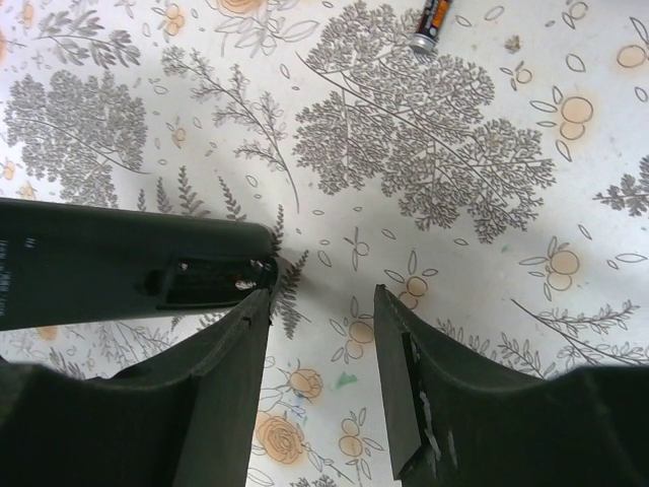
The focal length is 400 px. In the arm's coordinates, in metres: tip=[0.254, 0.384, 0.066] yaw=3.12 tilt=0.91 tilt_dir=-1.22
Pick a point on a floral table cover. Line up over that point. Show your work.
Floral table cover: at (426, 152)
Spot straight below the gripper: (366, 282)
Offset right in the picture ~ 0.029 m
Offset up in the picture ~ 0.061 m
Picture right, in the arm's axes = (cos(yaw), sin(yaw)) = (cos(3.12), sin(3.12)) = (-1.000, 0.022)
Picture up, in the arm's axes = (-sin(yaw), cos(yaw)) = (-0.022, -1.000)
Move = offset right * picture right + offset up * picture up = 0.029 * (-1.000, 0.022) + 0.061 * (-0.022, -1.000) = (-0.030, -0.060) m
Goal = tip + move = (0.254, 0.384) + (-0.030, -0.060) = (0.224, 0.324) m
Length of the move = sqrt((-0.030)**2 + (-0.060)**2) = 0.067 m
Lined up to begin with (within 0.02 m)? 0.067 >= 0.02, so no
